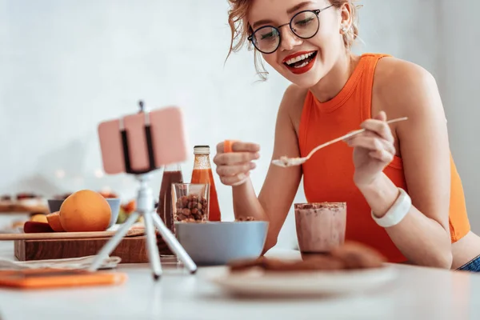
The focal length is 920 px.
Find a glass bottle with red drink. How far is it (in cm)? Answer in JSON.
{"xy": [167, 202], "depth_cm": 175.6}
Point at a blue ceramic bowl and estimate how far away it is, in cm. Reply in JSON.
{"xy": [222, 241], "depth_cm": 146.1}
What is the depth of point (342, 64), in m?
2.09
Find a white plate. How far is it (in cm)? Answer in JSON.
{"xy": [304, 282], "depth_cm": 112.1}
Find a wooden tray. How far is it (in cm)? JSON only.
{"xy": [82, 245], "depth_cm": 164.4}
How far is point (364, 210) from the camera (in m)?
2.00
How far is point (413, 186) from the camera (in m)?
1.87
